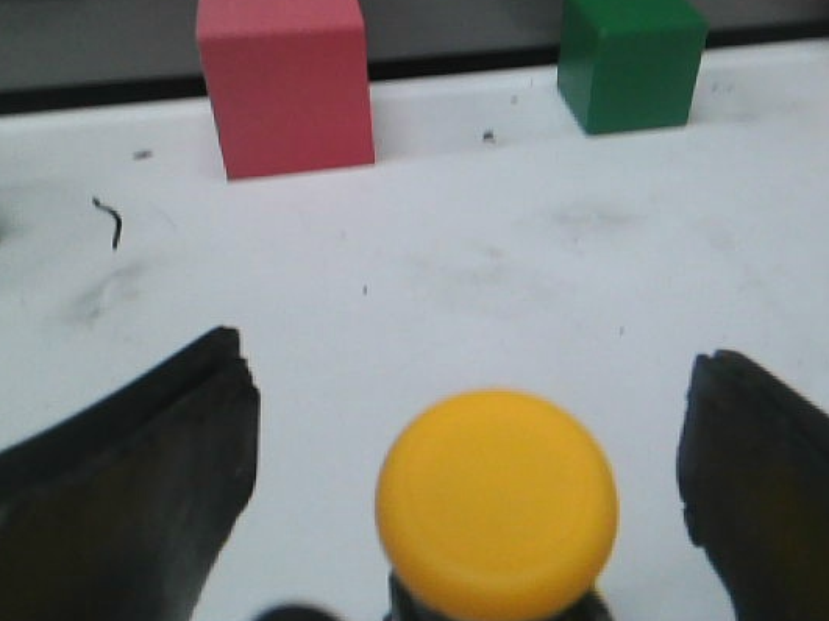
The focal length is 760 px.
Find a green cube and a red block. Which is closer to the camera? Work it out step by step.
Green cube: pixel (633, 33), depth ≈ 31.8 cm
Red block: pixel (283, 47), depth ≈ 28.3 cm
Compare the depths: 28.3 < 31.8
Closer to the camera: red block
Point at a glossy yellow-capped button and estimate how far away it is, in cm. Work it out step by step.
Pixel: (497, 496)
Edges: (377, 507), (617, 507)
Apparent size = 617 - 377 = 240 px
Physical size ≈ 3.7 cm
Depth = focal length × physical size / apparent size = 760 × 3.7 / 240 = 11.7 cm
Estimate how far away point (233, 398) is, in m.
0.10
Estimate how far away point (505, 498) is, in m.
0.12
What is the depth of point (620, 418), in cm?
22.5
